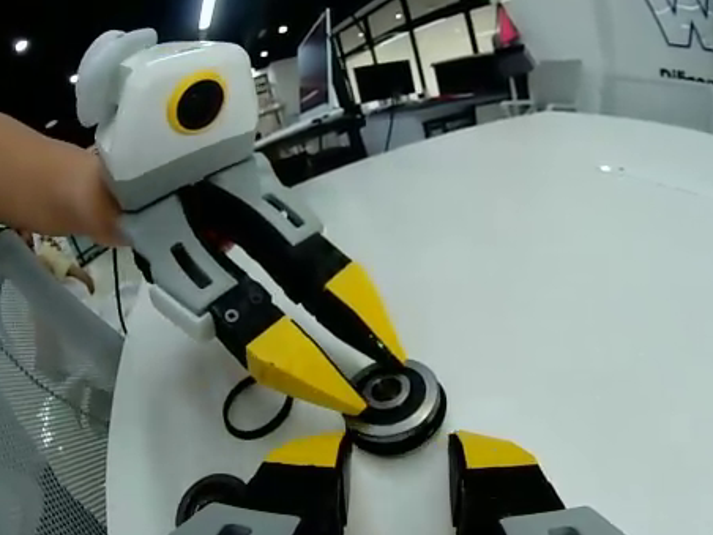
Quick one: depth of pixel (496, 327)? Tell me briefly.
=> The z-distance from the camera to pixel (496, 327) is 167 millimetres.
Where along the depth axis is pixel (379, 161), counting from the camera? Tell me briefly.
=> The z-distance from the camera to pixel (379, 161) is 600 millimetres.
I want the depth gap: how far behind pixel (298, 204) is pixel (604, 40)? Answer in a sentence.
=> Pixel (604, 40) sits deeper in the scene than pixel (298, 204), by 1061 millimetres.
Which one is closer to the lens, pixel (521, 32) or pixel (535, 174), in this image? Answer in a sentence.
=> In this photo, of pixel (521, 32) and pixel (535, 174), the one closer to the camera is pixel (535, 174).
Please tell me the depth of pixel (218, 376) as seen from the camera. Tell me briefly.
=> The z-distance from the camera to pixel (218, 376) is 194 millimetres.
